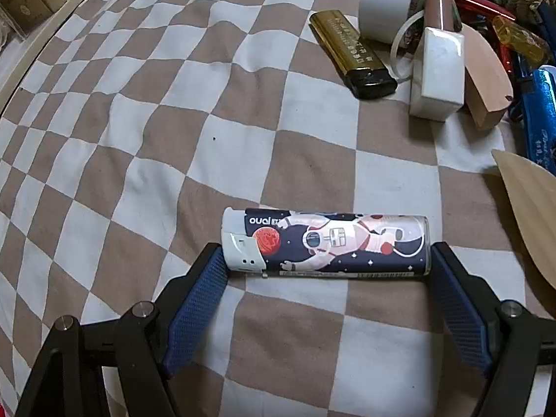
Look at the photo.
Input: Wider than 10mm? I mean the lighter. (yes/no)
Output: yes
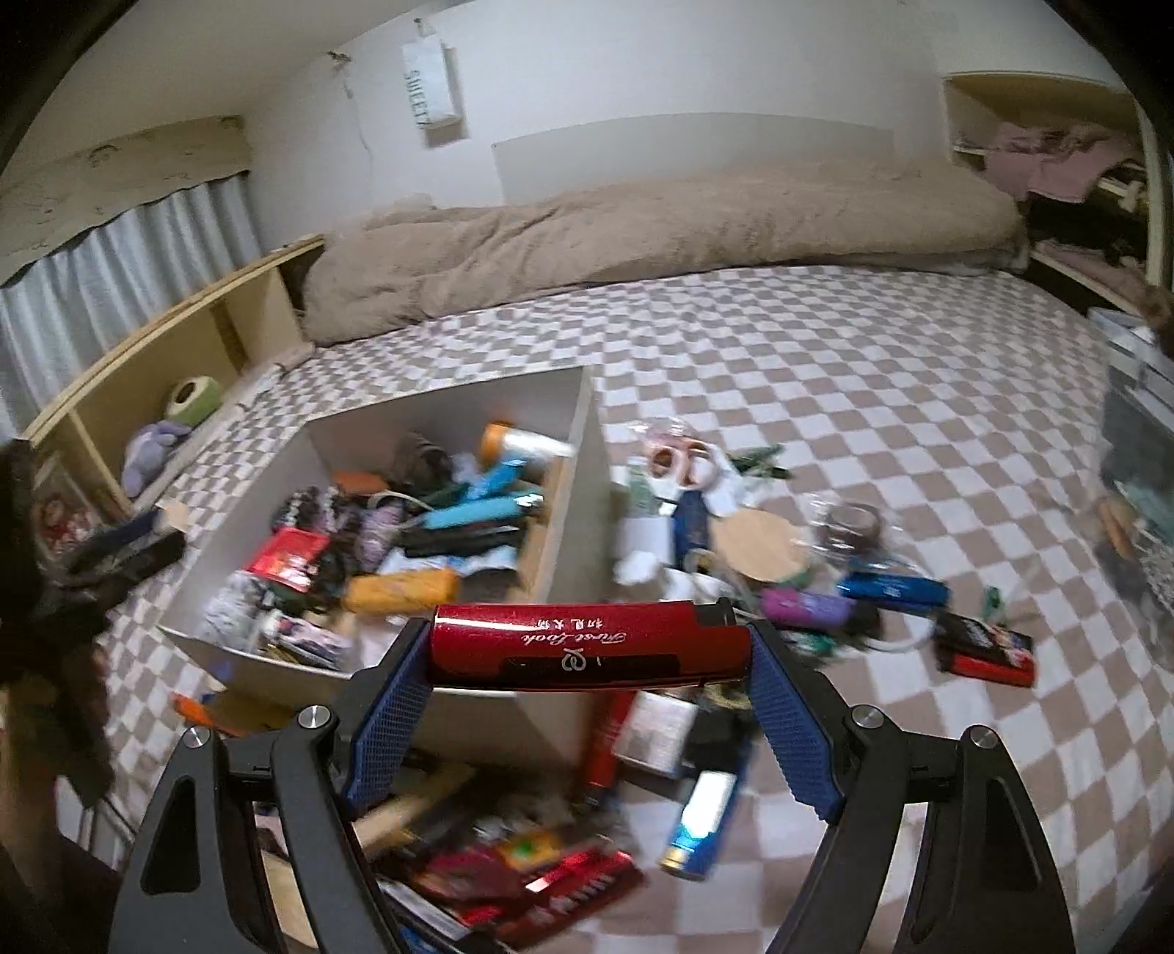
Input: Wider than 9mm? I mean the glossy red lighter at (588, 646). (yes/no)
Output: yes
